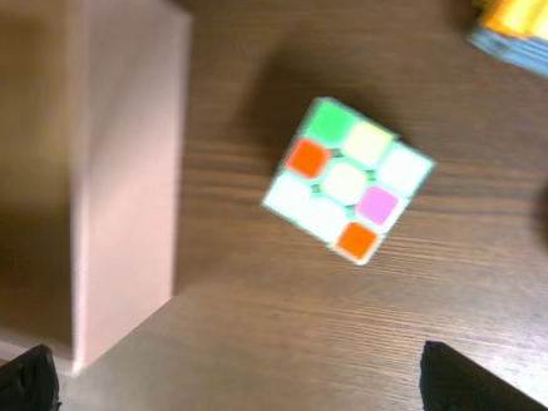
1. does the gripper need to shift right to line up with the multicoloured puzzle cube
Yes.
2. Tool tip moves 0.23 m along its heading. Still short of the multicoloured puzzle cube afterwards?
No.
3. up or down in the picture so the gripper points at the multicoloured puzzle cube
Up.
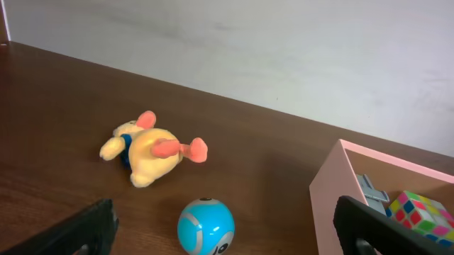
4. does the gripper need to shift right to line up with the blue ball
No.
5. Tool tip moves 0.1 m along its heading. Still short of the blue ball afterwards?
No.
6. up or down in the picture so the gripper points at the cube near 413,210
Down.
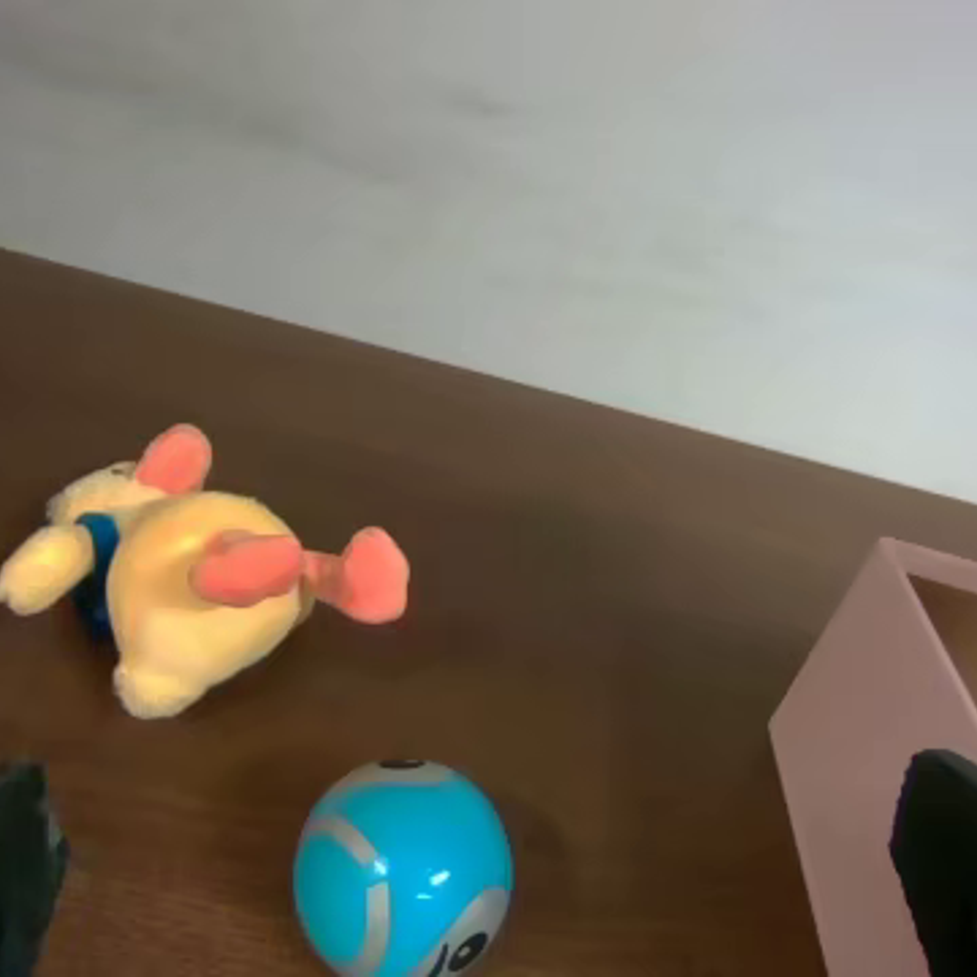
7. does the gripper need to shift right to line up with the blue ball
No.
8. Tool tip moves 0.3 m along its heading. Still short of the plush afterwards?
No.
9. up or down in the picture so the gripper points at the blue ball
Down.
